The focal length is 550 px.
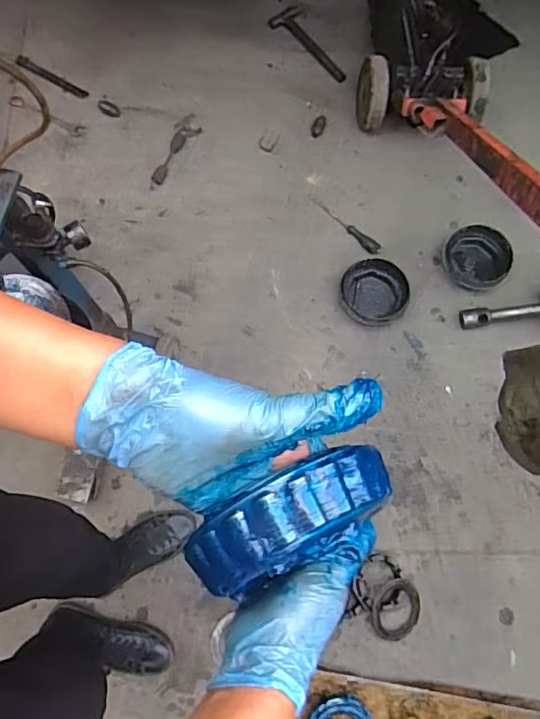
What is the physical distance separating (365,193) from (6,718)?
1322 mm

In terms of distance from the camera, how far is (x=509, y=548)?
3.988 ft

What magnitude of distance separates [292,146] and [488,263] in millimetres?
597

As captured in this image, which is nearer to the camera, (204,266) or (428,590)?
(428,590)

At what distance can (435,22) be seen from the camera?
4.478 ft

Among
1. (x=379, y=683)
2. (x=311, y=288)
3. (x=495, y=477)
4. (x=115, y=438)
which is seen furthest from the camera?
(x=311, y=288)

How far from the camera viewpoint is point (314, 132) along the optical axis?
58.77 inches

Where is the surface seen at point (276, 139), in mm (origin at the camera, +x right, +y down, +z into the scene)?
(18, -592, 1486)

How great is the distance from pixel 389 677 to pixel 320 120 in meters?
1.360

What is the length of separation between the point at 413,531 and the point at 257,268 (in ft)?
2.372

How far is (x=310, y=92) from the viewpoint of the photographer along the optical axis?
1540 mm

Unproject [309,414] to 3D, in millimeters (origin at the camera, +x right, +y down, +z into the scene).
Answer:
(21, 29, 289)

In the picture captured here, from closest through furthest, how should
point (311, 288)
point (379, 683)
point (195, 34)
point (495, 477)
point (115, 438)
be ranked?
point (115, 438), point (379, 683), point (495, 477), point (311, 288), point (195, 34)

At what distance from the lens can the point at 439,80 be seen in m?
1.371

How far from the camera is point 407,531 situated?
1228 millimetres

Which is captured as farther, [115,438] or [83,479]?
[83,479]

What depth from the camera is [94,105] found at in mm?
1512

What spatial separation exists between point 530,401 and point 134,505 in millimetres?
844

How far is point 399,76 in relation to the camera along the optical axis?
1352mm

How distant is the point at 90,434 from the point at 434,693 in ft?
3.726

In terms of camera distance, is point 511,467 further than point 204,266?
No

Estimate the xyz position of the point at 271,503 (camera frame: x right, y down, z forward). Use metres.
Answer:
(0.001, 0.078, 0.300)

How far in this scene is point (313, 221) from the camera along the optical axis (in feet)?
4.729
